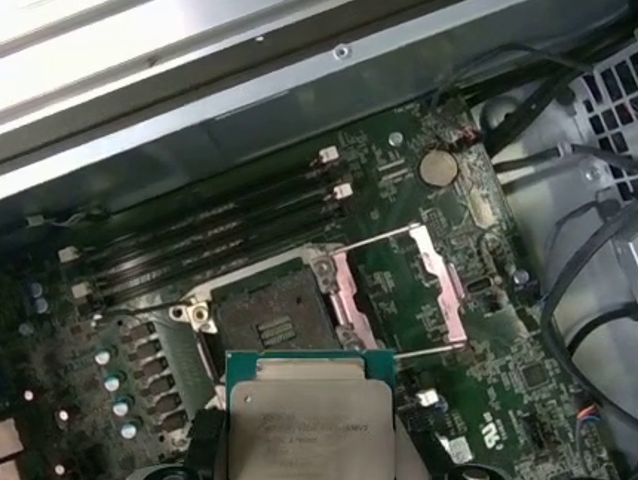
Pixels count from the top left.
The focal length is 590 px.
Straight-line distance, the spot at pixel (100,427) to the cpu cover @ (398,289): 17.8 cm.
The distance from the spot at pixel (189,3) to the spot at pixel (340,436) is 28.6 cm.
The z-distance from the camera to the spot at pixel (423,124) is 32.9 cm.
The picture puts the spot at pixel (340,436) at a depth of 15.6 cm.
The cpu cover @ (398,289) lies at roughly 32.6 cm from the camera.
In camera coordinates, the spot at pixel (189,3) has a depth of 34.7 cm.
